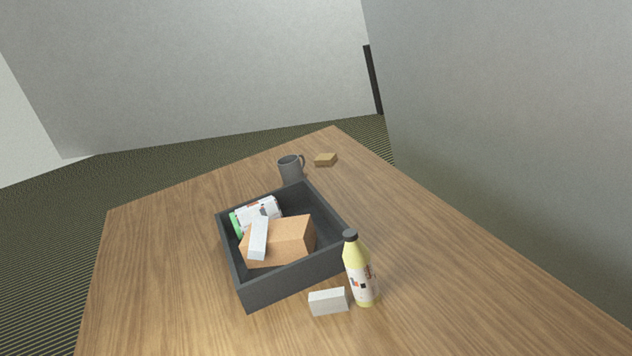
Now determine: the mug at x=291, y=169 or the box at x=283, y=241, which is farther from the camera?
The more distant is the mug.
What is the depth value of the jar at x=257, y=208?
Roughly 49.5 in.
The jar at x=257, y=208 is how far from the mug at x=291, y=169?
11.2 in or so.
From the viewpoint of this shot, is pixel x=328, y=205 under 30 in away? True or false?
false
